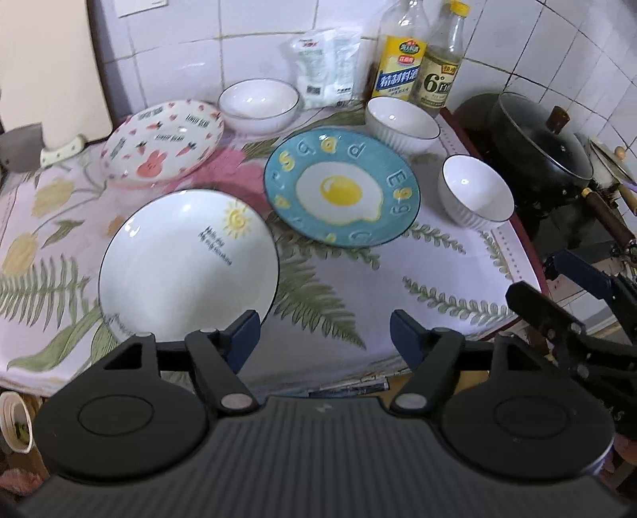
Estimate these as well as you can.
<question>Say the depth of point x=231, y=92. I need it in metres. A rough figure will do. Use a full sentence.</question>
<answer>Along the camera's viewing axis, point x=231, y=92 is 0.41 metres out.</answer>
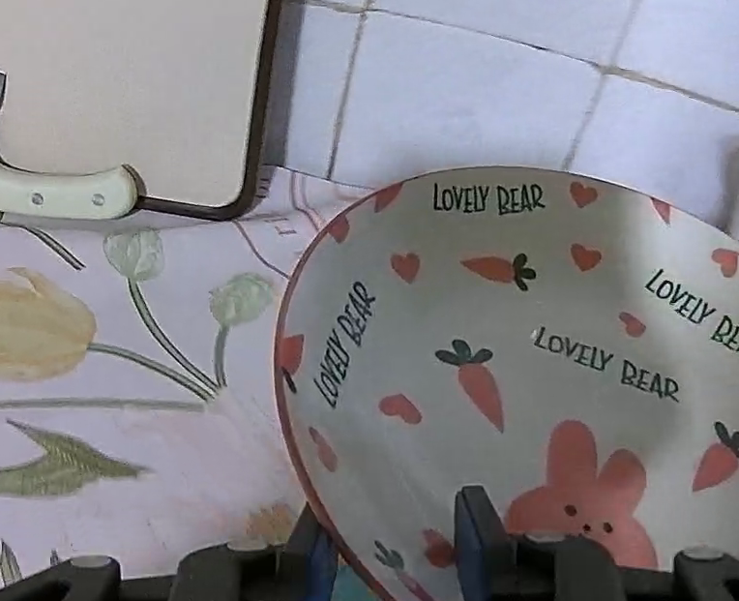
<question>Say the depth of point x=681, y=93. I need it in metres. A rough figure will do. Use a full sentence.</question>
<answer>Along the camera's viewing axis, point x=681, y=93 is 0.42 metres out.</answer>
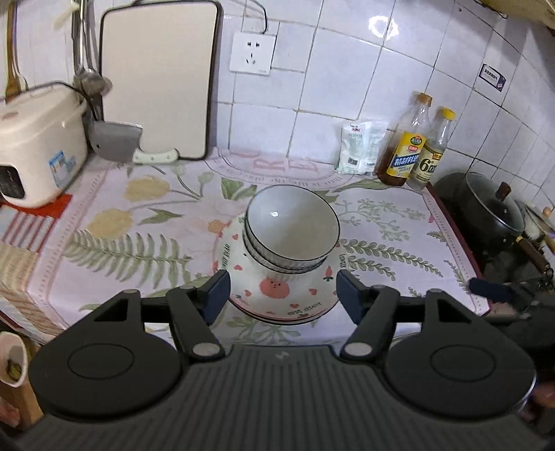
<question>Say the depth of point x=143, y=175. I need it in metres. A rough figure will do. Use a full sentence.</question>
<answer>Along the camera's viewing axis, point x=143, y=175 is 0.51 metres out.</answer>
